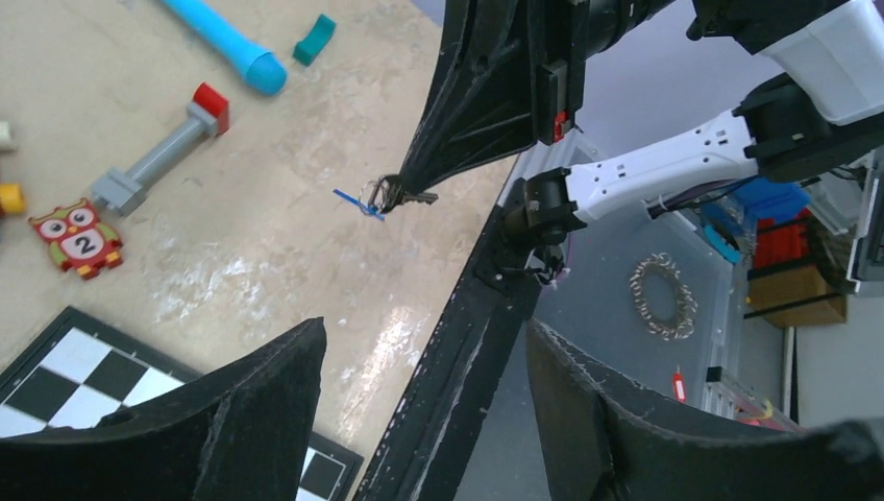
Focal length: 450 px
Q1. fingers to the chessboard at (x=87, y=371) how far
Report lengths in cm.
A1. My estimate: 40.4 centimeters.

Q2. With 9 centimeters more along my pointing direction, would I still be short of the owl block at (x=83, y=240)? (Y/N)
A2. Y

Q3. The owl block at (x=83, y=240), left of the hand or right of it?
A3. For the owl block at (x=83, y=240), it's left.

